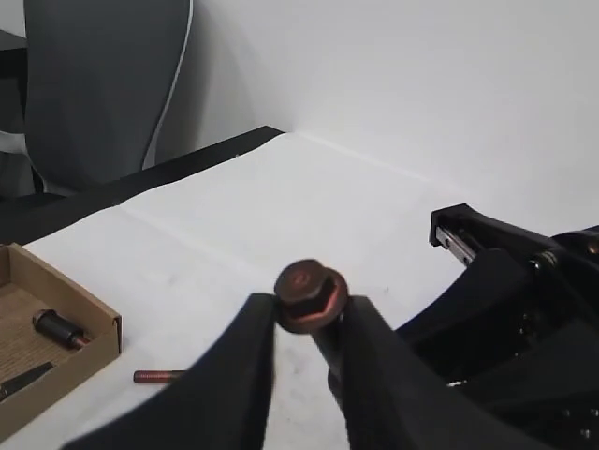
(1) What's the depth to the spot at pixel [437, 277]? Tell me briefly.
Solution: Measured from the camera, the spot at pixel [437, 277] is 523 millimetres away.
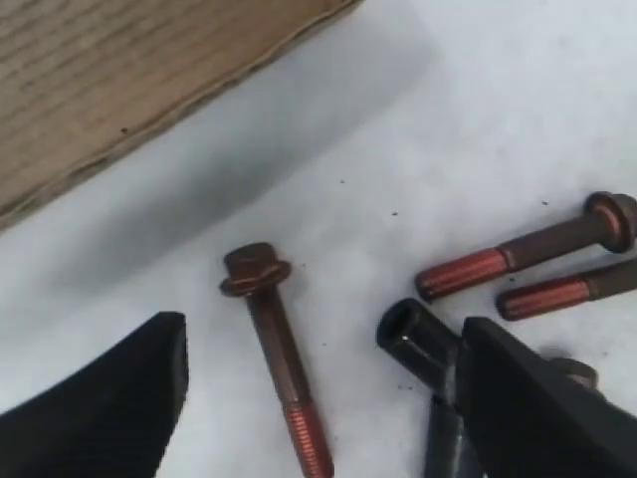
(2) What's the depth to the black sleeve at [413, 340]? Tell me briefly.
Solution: Measured from the camera, the black sleeve at [413, 340] is 148 millimetres away.
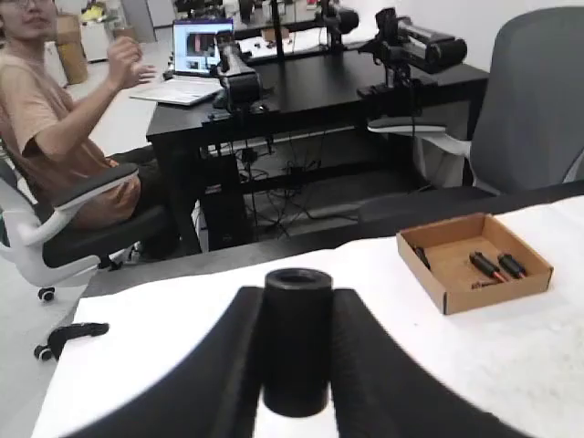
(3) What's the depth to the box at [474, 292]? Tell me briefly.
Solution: Measured from the camera, the box at [474, 292] is 584 millimetres away.
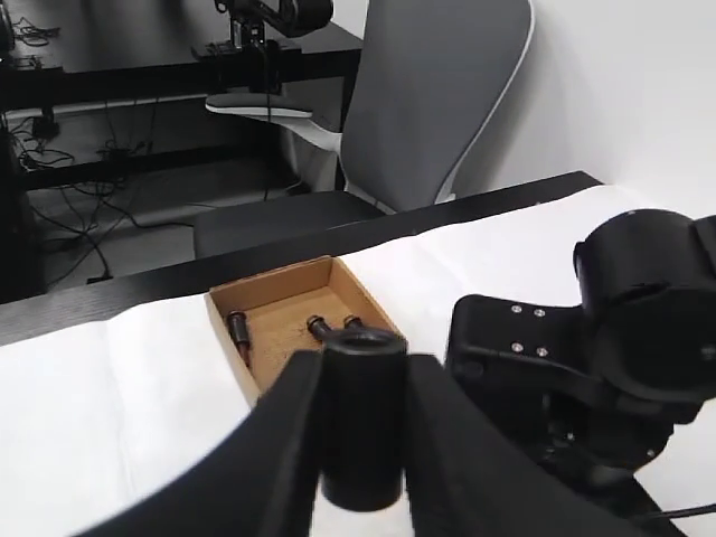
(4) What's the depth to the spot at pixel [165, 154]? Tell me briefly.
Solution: Measured from the camera, the spot at pixel [165, 154] is 2195 millimetres away.
